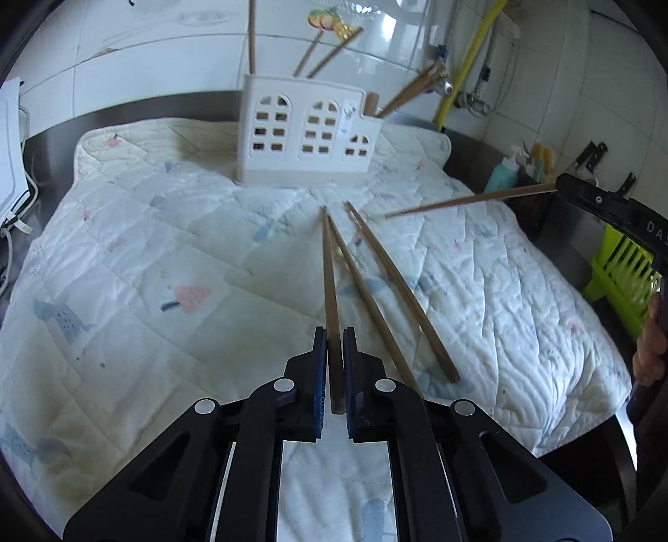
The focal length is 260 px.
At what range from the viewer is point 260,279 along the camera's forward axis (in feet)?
0.62

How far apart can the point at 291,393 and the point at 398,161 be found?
53.2 cm

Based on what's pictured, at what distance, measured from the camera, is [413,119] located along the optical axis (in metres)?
0.48

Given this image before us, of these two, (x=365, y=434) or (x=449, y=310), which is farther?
(x=449, y=310)

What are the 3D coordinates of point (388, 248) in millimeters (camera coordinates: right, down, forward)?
(52, -22, 257)

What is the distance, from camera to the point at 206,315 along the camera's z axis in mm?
154

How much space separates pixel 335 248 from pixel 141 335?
176 mm

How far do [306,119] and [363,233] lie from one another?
0.15 meters

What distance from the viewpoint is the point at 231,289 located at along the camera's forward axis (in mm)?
176

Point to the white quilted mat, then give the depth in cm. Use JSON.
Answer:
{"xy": [167, 259], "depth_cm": 18.0}

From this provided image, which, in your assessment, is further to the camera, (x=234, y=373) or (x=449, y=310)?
(x=449, y=310)

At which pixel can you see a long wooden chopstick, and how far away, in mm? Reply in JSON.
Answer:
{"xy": [329, 275], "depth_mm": 196}

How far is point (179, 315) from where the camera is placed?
0.484 feet

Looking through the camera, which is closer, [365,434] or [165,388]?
[365,434]

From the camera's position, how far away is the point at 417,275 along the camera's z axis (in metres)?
0.23

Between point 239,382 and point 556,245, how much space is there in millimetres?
716

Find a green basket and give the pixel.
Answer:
(622, 267)

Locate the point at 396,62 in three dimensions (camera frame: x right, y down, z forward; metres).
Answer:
(0.122, -0.421, 0.385)

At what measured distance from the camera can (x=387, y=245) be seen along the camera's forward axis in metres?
0.26

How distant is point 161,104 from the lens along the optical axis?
0.909ft

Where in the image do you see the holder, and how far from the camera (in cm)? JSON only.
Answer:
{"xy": [305, 134], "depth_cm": 28.1}
